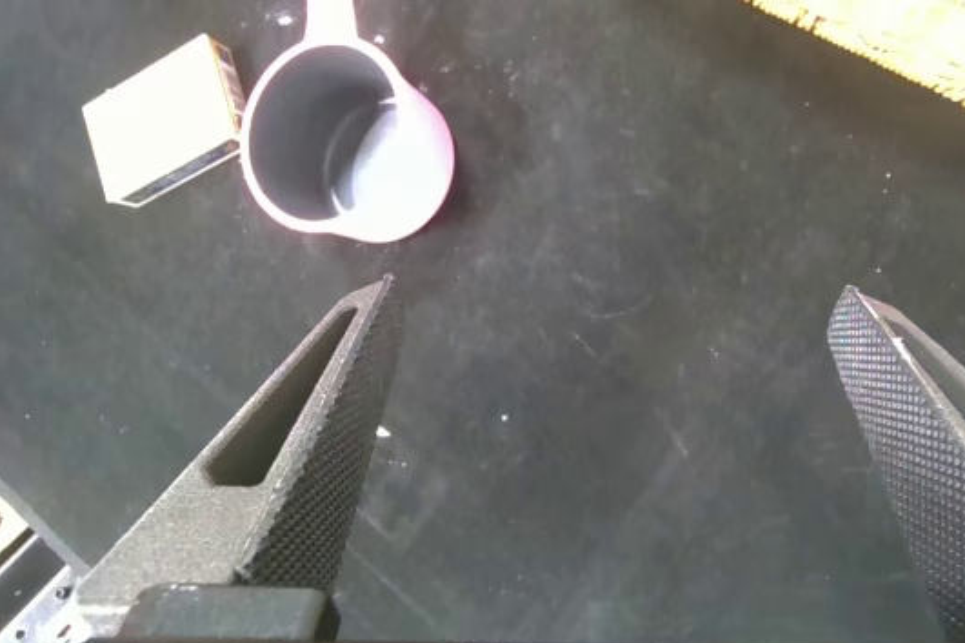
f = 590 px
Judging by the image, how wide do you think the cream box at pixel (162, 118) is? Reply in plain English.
It's about 2.6in across.

